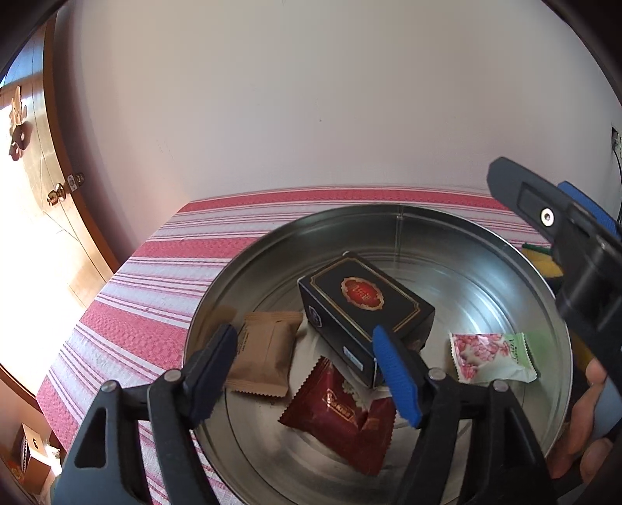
<question>If I'm looking through this camera, how far away is the black box? I need it in cm.</question>
<answer>approx. 14.6 cm</answer>
<question>Does the spot at (407, 183) lie beyond 35 cm of the camera?</question>
<answer>yes</answer>
<question>Where in the image can you see a round metal tin?</question>
<answer>(505, 248)</answer>
